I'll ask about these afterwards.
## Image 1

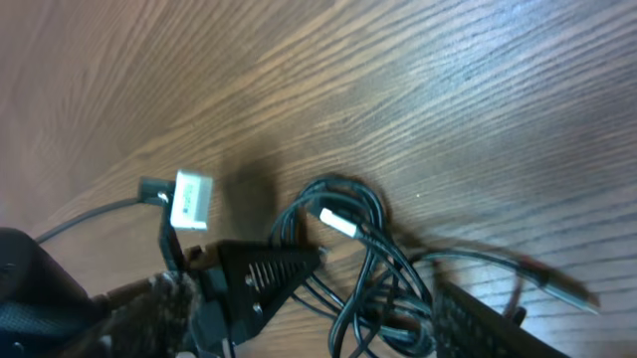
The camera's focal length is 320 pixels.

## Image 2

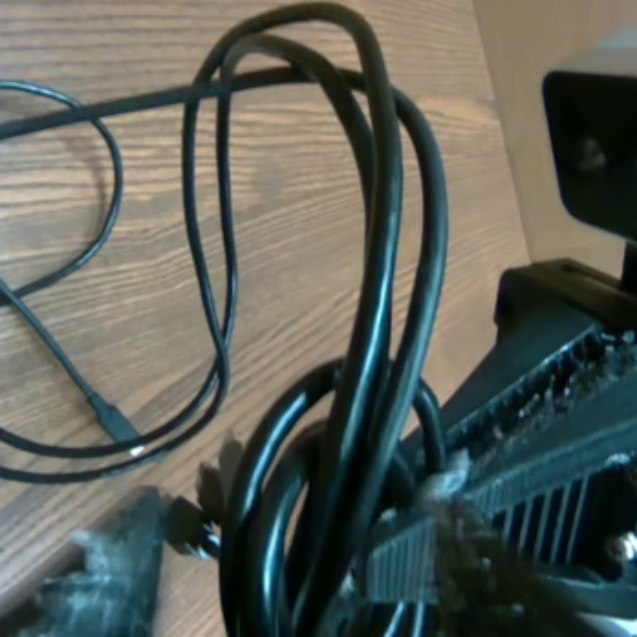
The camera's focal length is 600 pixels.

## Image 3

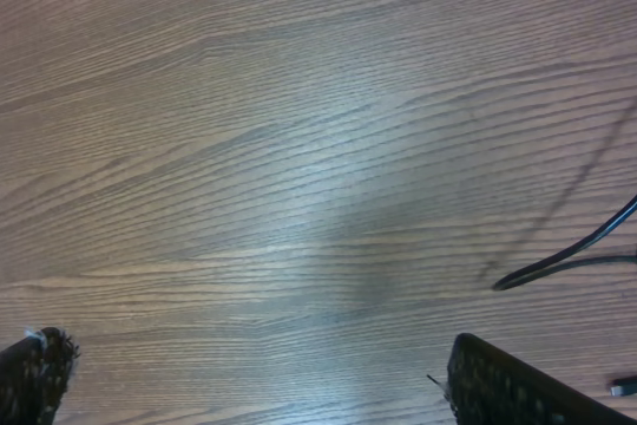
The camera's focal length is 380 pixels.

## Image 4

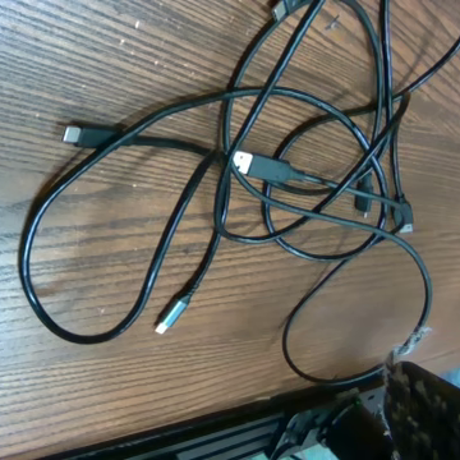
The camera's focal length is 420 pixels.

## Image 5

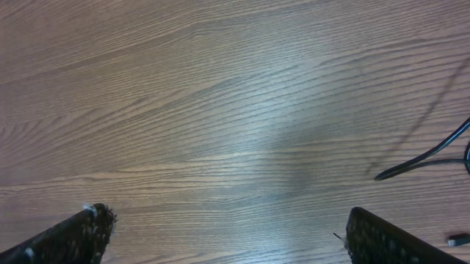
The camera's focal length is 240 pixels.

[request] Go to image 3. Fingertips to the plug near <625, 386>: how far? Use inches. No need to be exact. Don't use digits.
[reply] Sixteen inches
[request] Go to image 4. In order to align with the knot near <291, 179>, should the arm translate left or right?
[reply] Right
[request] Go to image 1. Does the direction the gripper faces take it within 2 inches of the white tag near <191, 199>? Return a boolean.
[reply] False
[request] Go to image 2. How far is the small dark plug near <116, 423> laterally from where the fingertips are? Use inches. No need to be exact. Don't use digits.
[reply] Four inches left
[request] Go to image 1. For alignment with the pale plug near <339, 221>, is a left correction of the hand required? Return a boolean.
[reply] False
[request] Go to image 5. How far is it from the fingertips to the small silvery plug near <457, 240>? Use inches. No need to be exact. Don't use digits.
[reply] Sixteen inches
